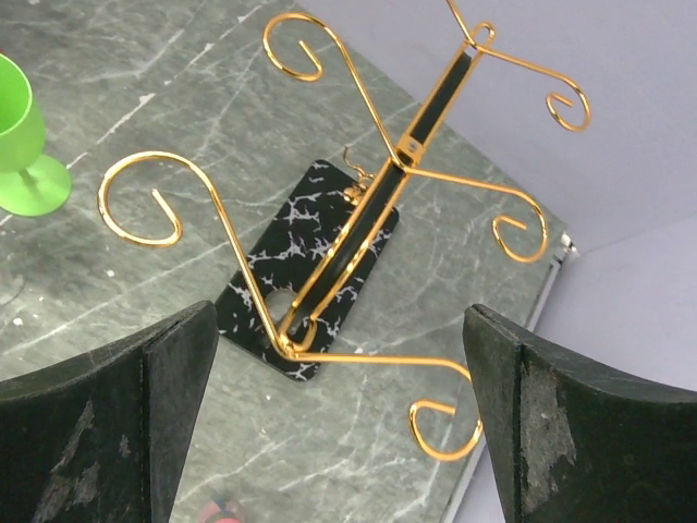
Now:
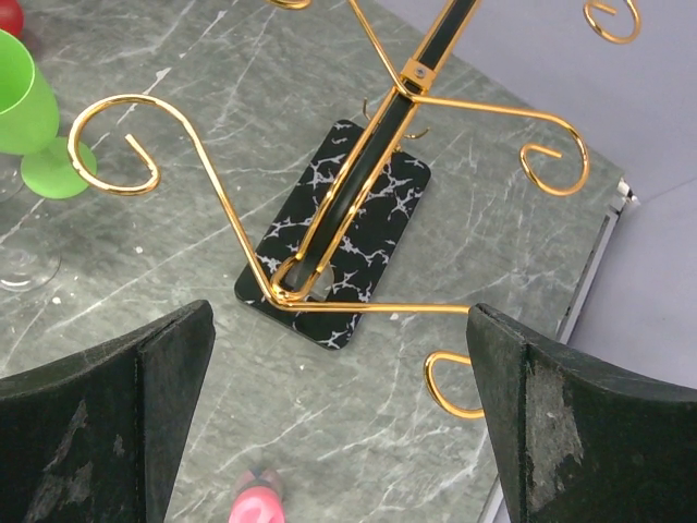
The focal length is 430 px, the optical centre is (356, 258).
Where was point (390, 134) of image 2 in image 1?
[384, 201]
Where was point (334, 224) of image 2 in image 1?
[332, 279]
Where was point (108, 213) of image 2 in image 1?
[80, 234]
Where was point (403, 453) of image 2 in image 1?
[361, 484]
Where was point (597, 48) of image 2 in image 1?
[550, 119]
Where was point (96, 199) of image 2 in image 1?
[68, 220]
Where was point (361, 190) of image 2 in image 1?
[358, 250]
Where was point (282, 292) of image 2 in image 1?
[290, 344]
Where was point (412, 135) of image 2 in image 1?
hidden
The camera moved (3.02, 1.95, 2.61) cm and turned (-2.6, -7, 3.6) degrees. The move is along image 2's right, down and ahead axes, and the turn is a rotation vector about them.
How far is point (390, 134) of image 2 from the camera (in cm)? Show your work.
Match in image 1: (384, 201)
Lens distortion: small
With the camera's turn undone = (384, 201) rotated by (2.6, 7, -3.6) degrees = (433, 177)
Parallax in x = 433 - 390 = 43 px
Pixels from centre = 433 - 356 = 77 px
Depth = (focal length × move right - pixels from centre × move ahead) / parallax = (430 × 3.02 - 77 × 2.61) / 43 = (1298.6 - 200.97) / 43 = 1097.63 / 43 = 25.5 cm
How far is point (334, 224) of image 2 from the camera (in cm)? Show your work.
Match in image 1: (332, 279)
Lens distortion: small
With the camera's turn undone = (332, 279) rotated by (2.6, 7, -3.6) degrees = (385, 259)
Parallax in x = 385 - 334 = 51 px
Pixels from centre = 385 - 356 = 29 px
Depth = (focal length × move right - pixels from centre × move ahead) / parallax = (430 × 3.02 - 29 × 2.61) / 51 = (1298.6 - 75.69) / 51 = 1222.91 / 51 = 24.0 cm
